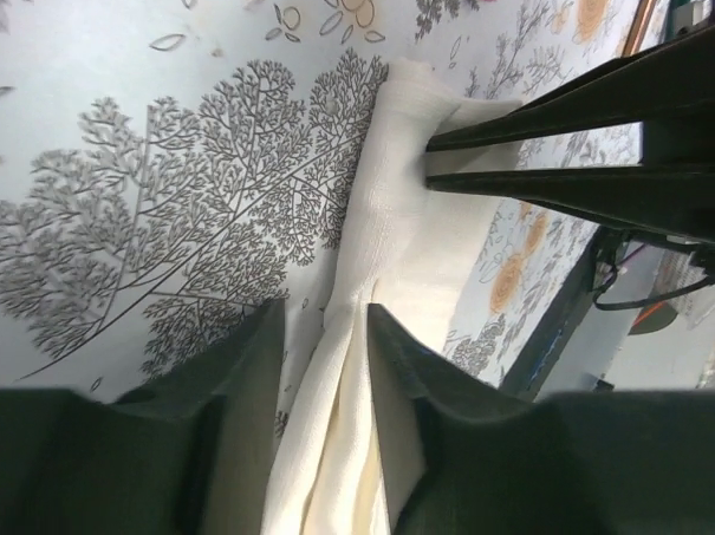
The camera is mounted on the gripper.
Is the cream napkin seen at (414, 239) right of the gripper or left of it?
right
